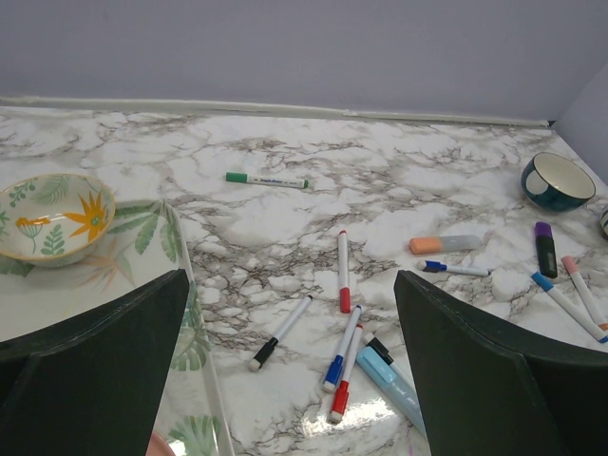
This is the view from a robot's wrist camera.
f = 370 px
To get my fingers lined up with the red cap at pixel (340,398), which way and how far do I move sideways in centimetres? Positive means left.

-4.1

Is the floral bowl at pixel (55,216) located at the right of the gripper, in this picture?

no

What is the remaining forward travel for the fingers to reach the red cap at pixel (340,398) in centimetres?

3.1

